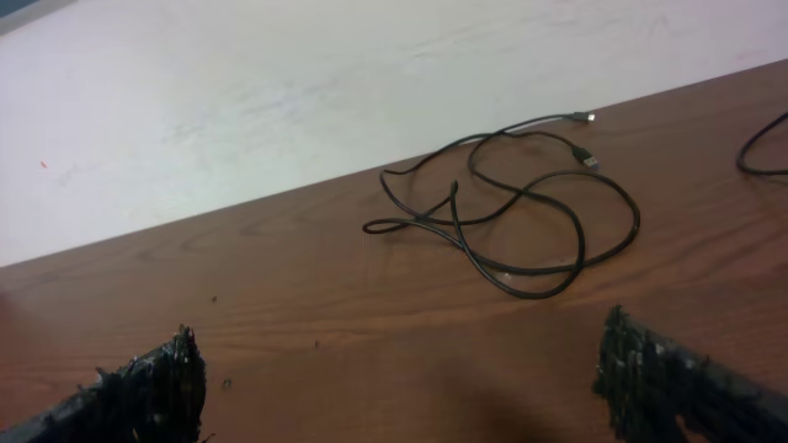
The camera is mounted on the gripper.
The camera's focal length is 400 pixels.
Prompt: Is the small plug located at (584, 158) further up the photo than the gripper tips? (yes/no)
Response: yes

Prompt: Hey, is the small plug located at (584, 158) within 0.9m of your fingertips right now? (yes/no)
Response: yes

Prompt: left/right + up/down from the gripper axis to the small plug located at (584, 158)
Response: right: 0.211m, down: 0.049m

